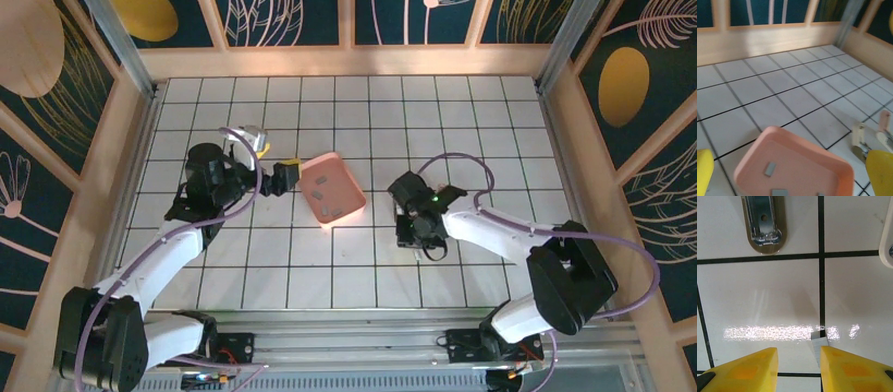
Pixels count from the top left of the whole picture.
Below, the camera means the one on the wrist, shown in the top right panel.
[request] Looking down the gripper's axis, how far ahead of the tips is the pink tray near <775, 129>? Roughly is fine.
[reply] 19 centimeters
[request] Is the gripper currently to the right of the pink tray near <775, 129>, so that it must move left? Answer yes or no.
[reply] yes
